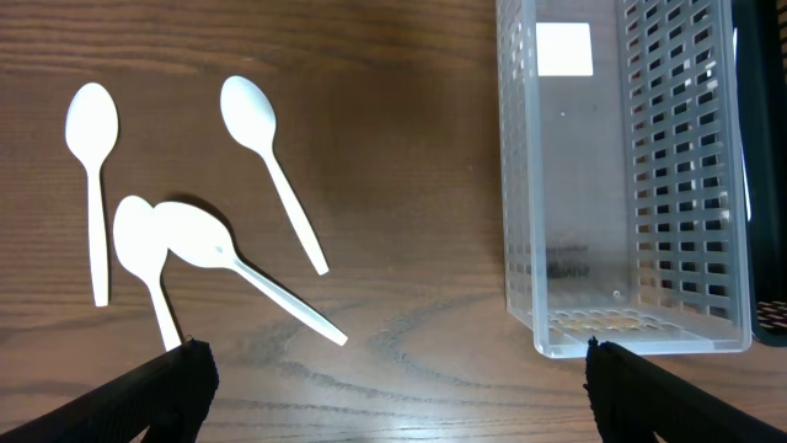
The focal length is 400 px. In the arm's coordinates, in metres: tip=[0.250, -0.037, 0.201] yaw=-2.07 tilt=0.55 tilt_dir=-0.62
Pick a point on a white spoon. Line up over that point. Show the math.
White spoon: pixel (91, 118)
Spot straight below the gripper: (373, 289)
Error right in the image ≈ -0.215 m
Error up in the image ≈ 0.125 m
Image right, in the arm's axes = (cos(yaw), sin(yaw)) = (cos(-2.07), sin(-2.07)) = (-0.479, -0.878)
Image up, in the arm's axes = (-sin(yaw), cos(yaw)) = (0.878, -0.479)
Move = error right × image right + error up × image up = -0.215 × (-0.479, -0.878) + 0.125 × (0.878, -0.479) = (0.213, 0.129) m
Goal = tip + move = (0.250, -0.037) + (0.213, 0.129) = (0.463, 0.092) m
Distance to move = √(0.213² + 0.129²) = 0.249 m
Already lined up (within 0.02 m)? 0.249 ≥ 0.02, so no
